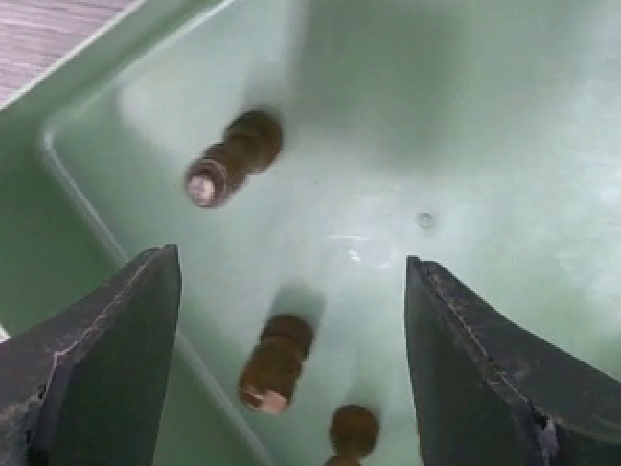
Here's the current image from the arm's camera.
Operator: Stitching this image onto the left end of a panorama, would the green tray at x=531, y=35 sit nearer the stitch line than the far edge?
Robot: yes
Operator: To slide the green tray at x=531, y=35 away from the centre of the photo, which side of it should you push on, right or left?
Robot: left
